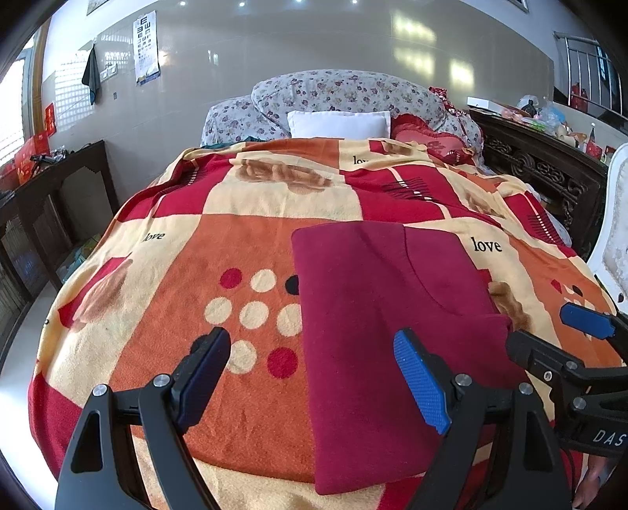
- the dark red garment at (376, 321) observed depth: 18 centimeters
- measured distance the dark red garment at (376, 321) to the point at (493, 150): 143 centimeters
- camera-to-floral headboard at (345, 93) distance: 82 centimeters
- the white pillow at (339, 123)/the point at (132, 346) farther from lens: the white pillow at (339, 123)
- the red cushion at (427, 137) rearward offset from the point at (210, 196): 45 centimeters
- viewer distance to the point at (493, 150): 97 centimeters
